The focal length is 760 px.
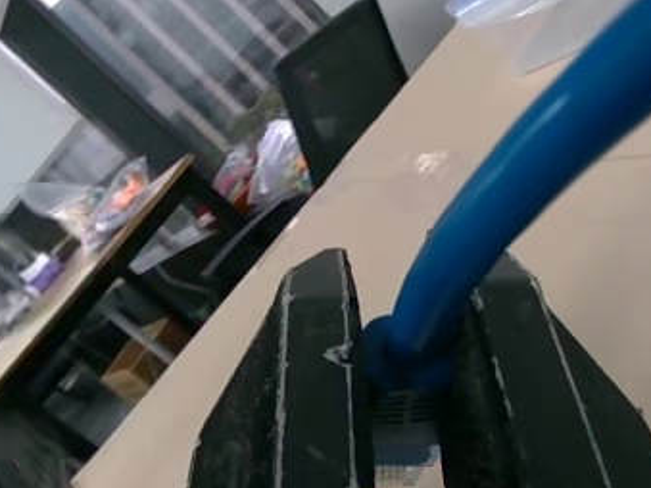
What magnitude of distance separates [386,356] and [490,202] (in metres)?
0.022

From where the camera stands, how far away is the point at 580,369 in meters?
0.069

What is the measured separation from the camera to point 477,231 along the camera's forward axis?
0.202ft

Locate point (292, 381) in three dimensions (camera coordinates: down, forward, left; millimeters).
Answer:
(12, 69, 3)

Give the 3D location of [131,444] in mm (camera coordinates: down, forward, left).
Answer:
(157, 606, 152)

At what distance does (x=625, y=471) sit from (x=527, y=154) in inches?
1.05

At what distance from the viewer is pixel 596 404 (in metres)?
0.066

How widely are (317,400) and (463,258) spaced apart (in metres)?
0.018

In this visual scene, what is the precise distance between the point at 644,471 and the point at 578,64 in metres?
0.033

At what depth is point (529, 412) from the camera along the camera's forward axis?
0.211ft

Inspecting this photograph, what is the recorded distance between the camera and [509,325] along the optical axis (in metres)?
0.073

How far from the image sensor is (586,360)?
0.070 meters

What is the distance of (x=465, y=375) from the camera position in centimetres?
7.1

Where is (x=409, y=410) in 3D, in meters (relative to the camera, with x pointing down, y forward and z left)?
(0.017, 0.079, -0.009)

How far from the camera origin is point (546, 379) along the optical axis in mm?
67

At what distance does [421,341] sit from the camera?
7.2 cm

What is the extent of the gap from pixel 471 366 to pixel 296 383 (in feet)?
0.054
